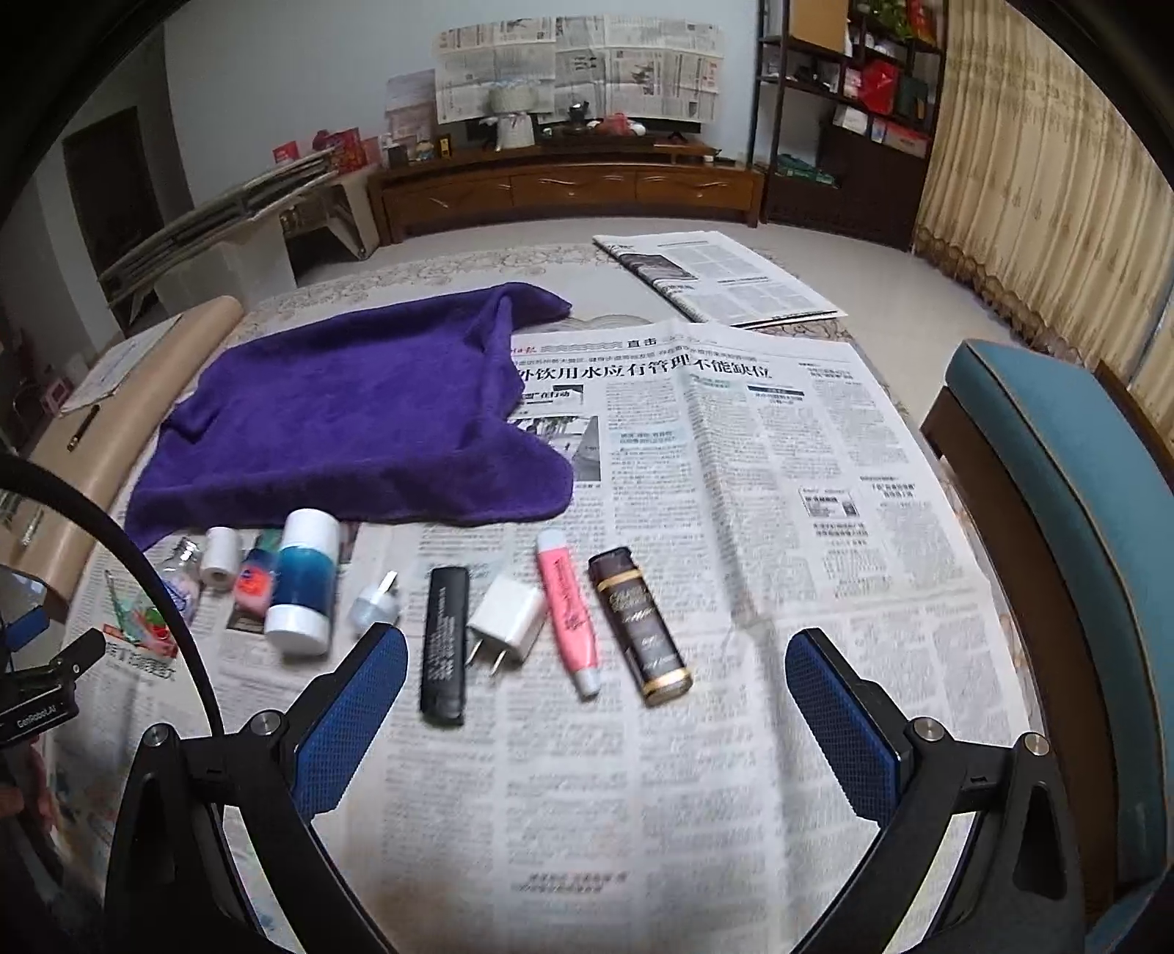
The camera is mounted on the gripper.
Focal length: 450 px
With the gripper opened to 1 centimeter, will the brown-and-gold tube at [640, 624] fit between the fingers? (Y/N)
N.
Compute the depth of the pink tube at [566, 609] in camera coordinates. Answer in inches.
8.2 inches.
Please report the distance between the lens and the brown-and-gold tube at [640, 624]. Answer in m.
0.206 meters.
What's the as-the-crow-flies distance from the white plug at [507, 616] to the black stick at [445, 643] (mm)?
35 millimeters.
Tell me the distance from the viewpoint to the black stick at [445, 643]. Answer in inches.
7.7 inches.
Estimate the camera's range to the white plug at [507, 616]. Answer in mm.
192 millimeters.
